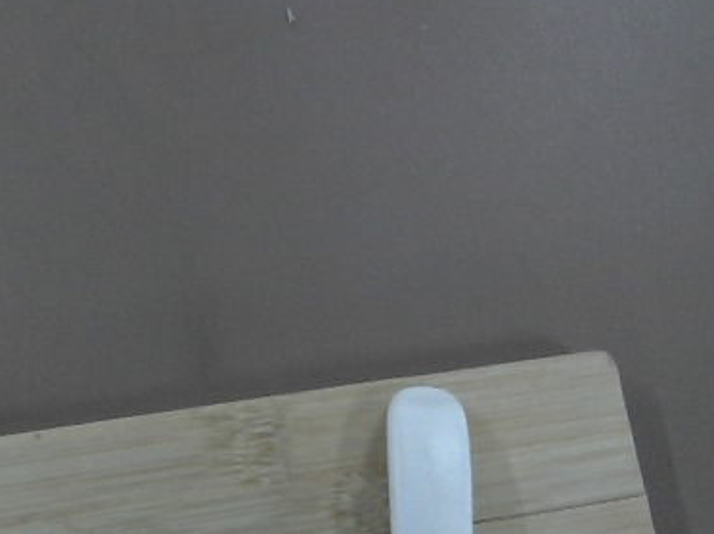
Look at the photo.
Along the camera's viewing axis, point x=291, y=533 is 7 in out.
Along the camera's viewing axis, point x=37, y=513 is 7 in out.
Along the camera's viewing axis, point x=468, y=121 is 9 in out.
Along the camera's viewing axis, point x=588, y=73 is 10 in out.
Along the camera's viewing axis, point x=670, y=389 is 9 in out.
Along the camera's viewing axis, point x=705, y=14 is 10 in out.
